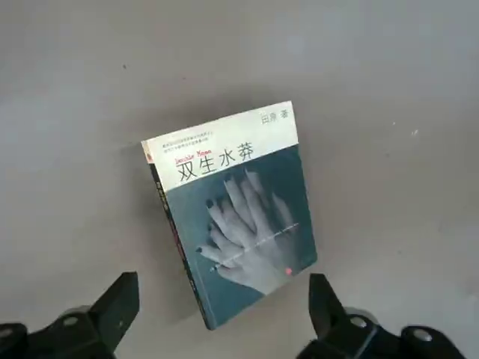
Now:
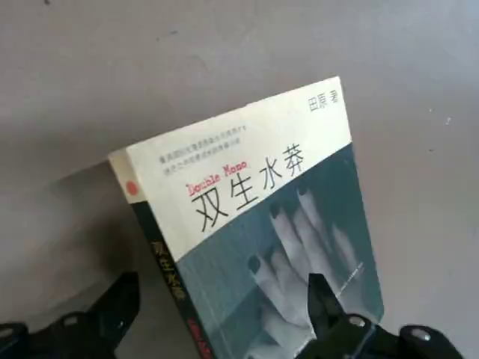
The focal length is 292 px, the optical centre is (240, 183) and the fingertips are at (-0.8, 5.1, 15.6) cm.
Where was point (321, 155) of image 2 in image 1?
[268, 150]
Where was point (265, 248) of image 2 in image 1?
[218, 196]
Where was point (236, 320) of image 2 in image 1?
[194, 227]
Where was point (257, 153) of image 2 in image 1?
[219, 146]
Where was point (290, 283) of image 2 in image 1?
[232, 219]
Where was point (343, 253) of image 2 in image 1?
[279, 212]
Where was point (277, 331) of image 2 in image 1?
[219, 241]
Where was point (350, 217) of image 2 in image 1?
[290, 190]
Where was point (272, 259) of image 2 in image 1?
[222, 204]
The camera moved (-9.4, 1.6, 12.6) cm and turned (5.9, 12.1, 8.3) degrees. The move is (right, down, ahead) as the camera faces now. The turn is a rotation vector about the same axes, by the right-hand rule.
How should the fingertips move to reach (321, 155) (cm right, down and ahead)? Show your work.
In image 1: (268, 150)
Lens distortion: small
With the camera's turn undone = (268, 150) rotated by (-5.9, -12.1, -8.3) degrees = (203, 181)
Shift in x = 203 - 321 = -118 px
Pixels from centre = 203 - 240 = -37 px
Depth = (focal length · move right - pixels from centre · move ahead) / shift = (292 · (-9.4) - (-37) · 12.6) / (-118) = (-2744.8 - (-466.2)) / (-118) = -2278.6 / (-118) = 19.3 cm
Right of the camera = (x - centre x) · depth / focal length = (321 - 240) · 19.3 / 292 = 5.4 cm
Down from the camera = (y - centre y) · depth / focal length = (155 - 183) · 19.3 / 292 = -1.9 cm
Offset = (right, down, depth) - fingertips = (5.4, -1.9, 19.3) - (-0.8, 5.1, 15.6) = (6.2, -7.0, 3.7) cm
Between the fingers? no
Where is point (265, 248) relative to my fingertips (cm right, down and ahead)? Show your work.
In image 1: (218, 196)
Lens distortion: small
With the camera's turn undone = (218, 196) rotated by (-5.9, -12.1, -8.3) degrees = (158, 235)
Shift in x = 158 - 265 = -107 px
Pixels from centre = 158 - 240 = -82 px
Depth = (focal length · move right - pixels from centre · move ahead) / shift = (292 · (-9.4) - (-82) · 12.6) / (-107) = (-2744.8 - (-1033.2)) / (-107) = -1711.6 / (-107) = 16.0 cm
Right of the camera = (x - centre x) · depth / focal length = (265 - 240) · 16.0 / 292 = 1.4 cm
Down from the camera = (y - centre y) · depth / focal length = (248 - 183) · 16.0 / 292 = 3.6 cm
Offset = (right, down, depth) - fingertips = (1.4, 3.6, 16.0) - (-0.8, 5.1, 15.6) = (2.2, -1.5, 0.4) cm
Between the fingers? maybe
